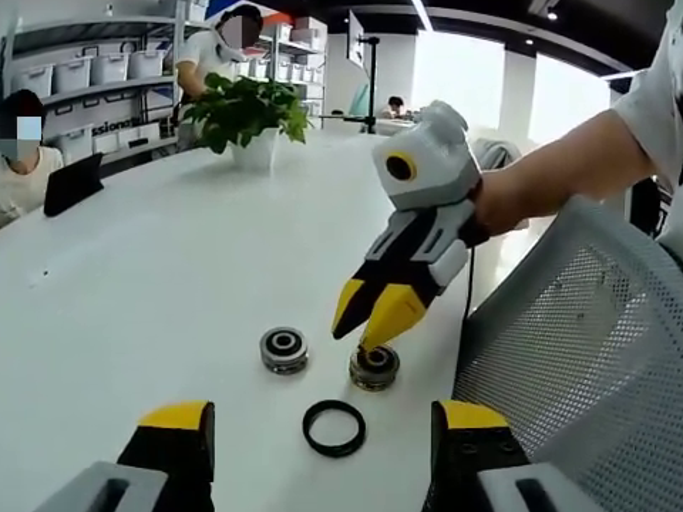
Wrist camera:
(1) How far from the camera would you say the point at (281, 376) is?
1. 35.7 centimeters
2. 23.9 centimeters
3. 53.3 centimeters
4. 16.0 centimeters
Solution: 2. 23.9 centimeters
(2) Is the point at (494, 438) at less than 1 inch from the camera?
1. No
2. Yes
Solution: 1. No
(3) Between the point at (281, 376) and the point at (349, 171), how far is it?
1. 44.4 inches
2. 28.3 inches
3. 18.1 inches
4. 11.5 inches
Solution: 2. 28.3 inches
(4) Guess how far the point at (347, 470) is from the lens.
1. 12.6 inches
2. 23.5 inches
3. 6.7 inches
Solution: 3. 6.7 inches
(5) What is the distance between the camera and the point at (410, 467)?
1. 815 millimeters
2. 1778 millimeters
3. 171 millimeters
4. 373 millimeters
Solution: 3. 171 millimeters
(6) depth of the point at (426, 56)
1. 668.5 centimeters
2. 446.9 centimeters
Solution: 2. 446.9 centimeters
